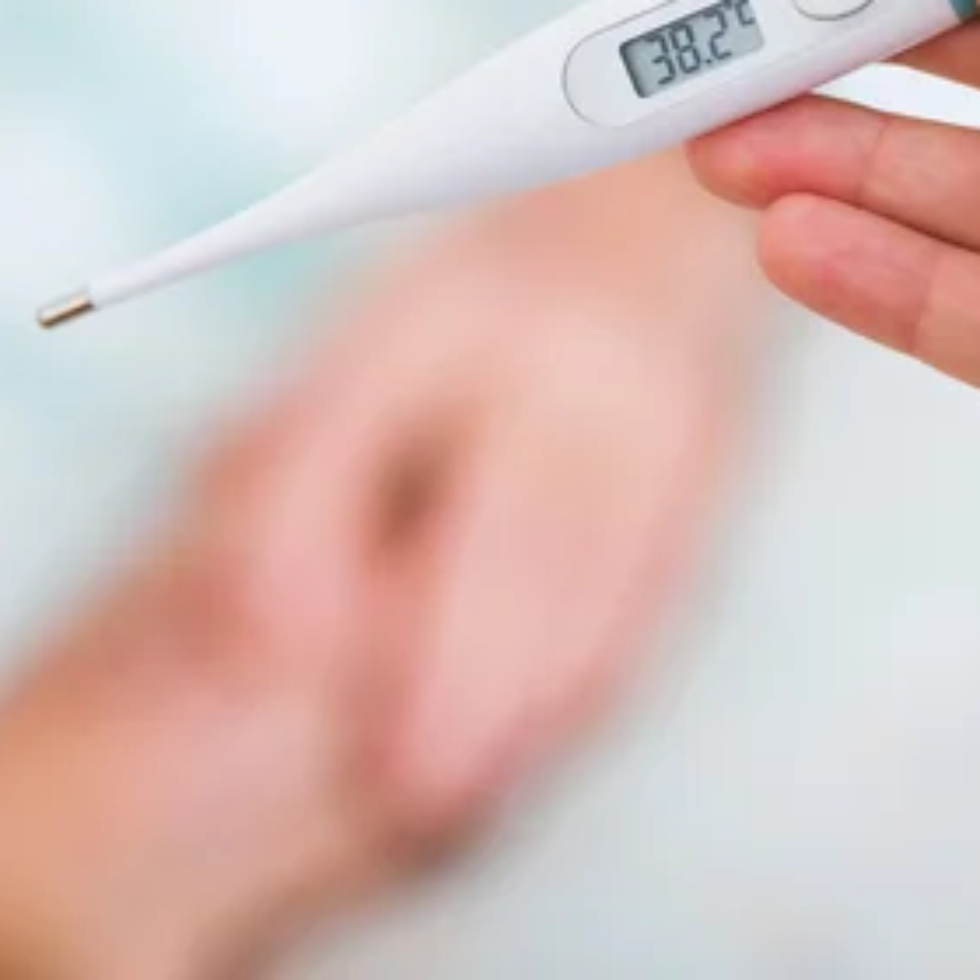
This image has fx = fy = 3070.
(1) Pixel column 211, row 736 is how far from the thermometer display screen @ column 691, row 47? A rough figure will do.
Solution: Roughly 123 millimeters.
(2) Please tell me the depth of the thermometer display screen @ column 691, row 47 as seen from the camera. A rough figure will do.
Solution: The camera is 362 millimeters from the thermometer display screen @ column 691, row 47.
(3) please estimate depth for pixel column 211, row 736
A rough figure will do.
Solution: It's roughly 416 millimeters from the lens.
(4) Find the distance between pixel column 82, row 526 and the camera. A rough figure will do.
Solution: Close to 425 millimeters.
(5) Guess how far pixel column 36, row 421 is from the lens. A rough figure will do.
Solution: The depth is 428 millimeters.
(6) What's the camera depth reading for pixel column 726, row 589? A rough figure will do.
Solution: 444 millimeters or so.
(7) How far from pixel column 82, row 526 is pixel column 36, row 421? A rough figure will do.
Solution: 16 millimeters or so.
